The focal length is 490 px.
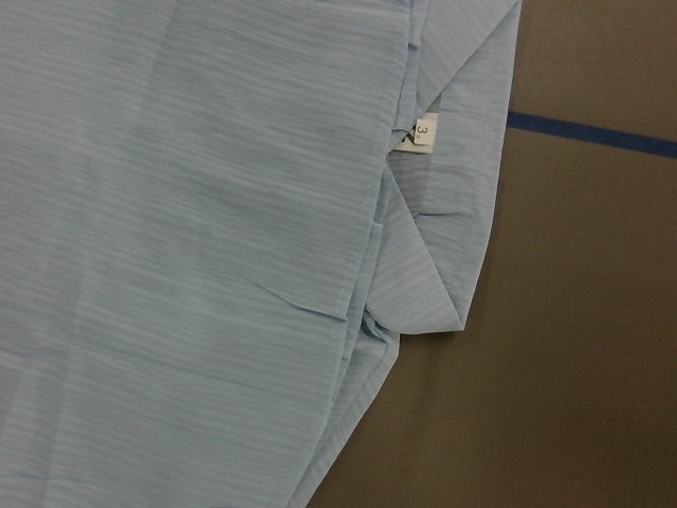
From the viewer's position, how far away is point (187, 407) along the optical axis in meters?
0.281

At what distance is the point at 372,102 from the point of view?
0.291 m

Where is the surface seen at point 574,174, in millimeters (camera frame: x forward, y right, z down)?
(288, 139, -46)

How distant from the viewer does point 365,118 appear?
0.952 ft

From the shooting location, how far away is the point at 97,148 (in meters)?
0.294

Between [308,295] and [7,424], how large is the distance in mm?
188

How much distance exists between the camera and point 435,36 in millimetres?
294

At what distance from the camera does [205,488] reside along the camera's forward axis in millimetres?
278

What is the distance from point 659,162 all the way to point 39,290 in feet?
1.223

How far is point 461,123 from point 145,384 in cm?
24.0

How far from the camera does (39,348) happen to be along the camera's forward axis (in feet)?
0.934

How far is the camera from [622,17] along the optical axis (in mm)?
292

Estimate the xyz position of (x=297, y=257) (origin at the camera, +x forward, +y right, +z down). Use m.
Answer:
(0.287, -0.025, 0.003)

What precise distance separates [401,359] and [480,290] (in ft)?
0.201

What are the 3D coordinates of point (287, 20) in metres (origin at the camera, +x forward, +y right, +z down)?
(0.296, -0.032, -0.140)

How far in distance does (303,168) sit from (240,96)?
0.057m

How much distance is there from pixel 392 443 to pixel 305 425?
5.1cm

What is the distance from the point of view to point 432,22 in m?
0.295
